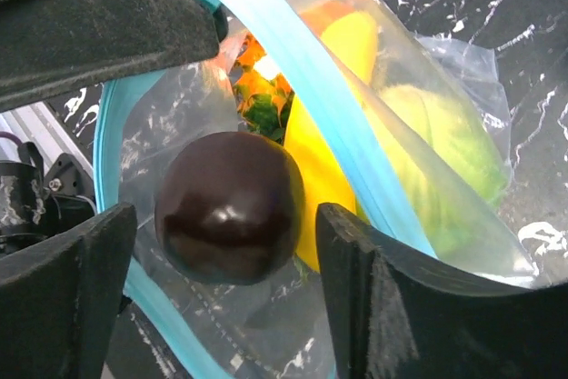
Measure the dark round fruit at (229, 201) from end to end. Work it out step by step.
Physical size ~ 5.5 cm
Endpoints: (226, 282), (232, 132)
Size in the image = sqrt((232 - 226)**2 + (282 - 132)**2) = 150 px
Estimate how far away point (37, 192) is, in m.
0.339
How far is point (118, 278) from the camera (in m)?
0.121
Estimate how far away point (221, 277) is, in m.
0.135
